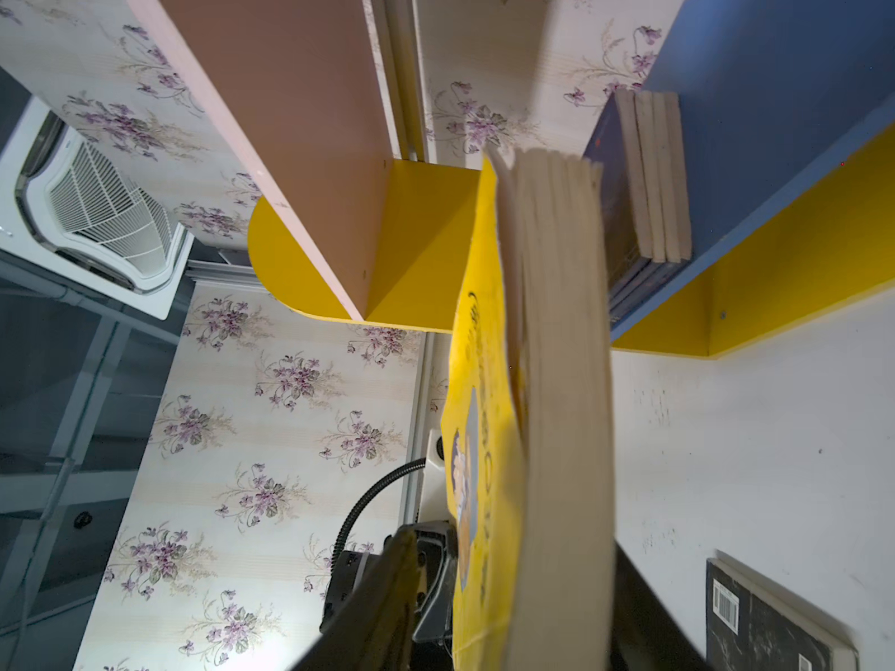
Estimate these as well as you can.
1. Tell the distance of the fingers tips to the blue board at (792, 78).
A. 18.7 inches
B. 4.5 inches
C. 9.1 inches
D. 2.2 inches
C.
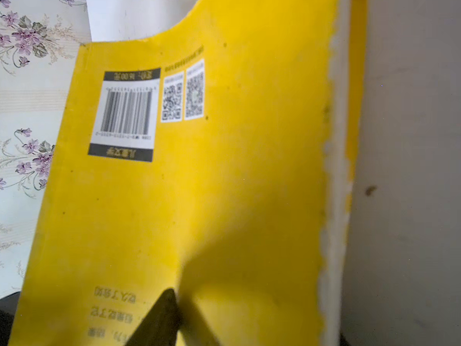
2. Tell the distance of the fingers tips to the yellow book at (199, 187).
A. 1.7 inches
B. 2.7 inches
A.
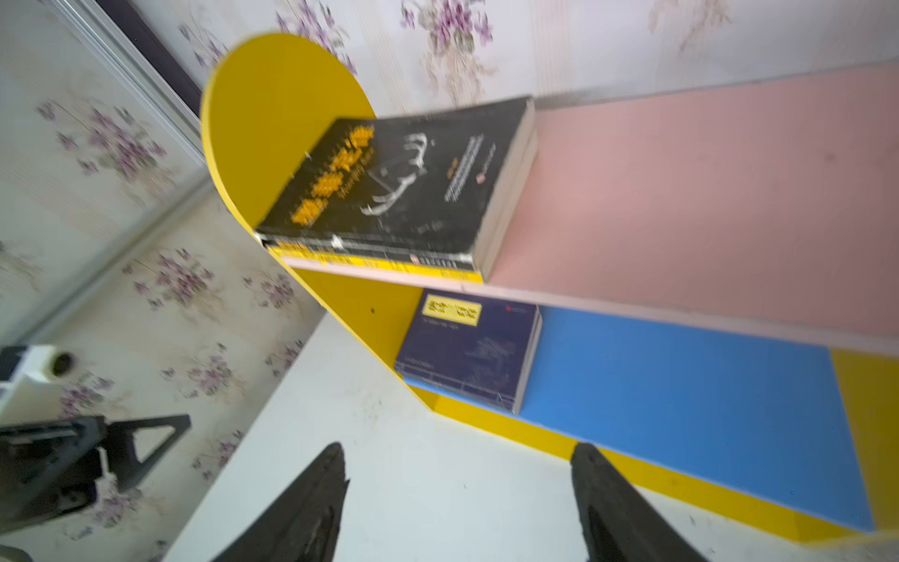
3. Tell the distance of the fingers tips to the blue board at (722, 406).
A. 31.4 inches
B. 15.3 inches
B.
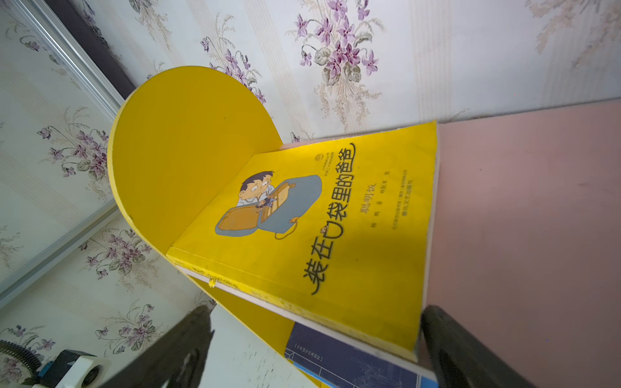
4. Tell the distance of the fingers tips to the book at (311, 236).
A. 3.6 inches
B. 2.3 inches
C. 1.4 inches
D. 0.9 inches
B.
